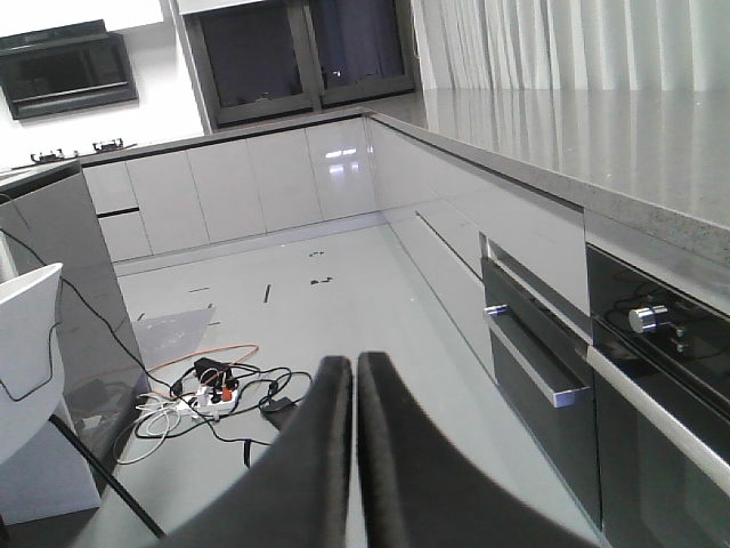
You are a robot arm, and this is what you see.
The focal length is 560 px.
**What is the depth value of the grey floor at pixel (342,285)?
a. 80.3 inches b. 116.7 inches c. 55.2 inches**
b. 116.7 inches

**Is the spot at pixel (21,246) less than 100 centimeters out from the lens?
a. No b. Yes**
a. No

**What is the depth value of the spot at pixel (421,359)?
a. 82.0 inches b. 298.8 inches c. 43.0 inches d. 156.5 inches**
a. 82.0 inches

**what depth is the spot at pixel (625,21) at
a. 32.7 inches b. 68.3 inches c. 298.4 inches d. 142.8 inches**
b. 68.3 inches

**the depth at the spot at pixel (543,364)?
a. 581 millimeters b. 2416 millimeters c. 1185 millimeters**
c. 1185 millimeters

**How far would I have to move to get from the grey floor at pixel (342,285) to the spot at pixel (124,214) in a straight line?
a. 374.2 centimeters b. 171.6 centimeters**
b. 171.6 centimeters

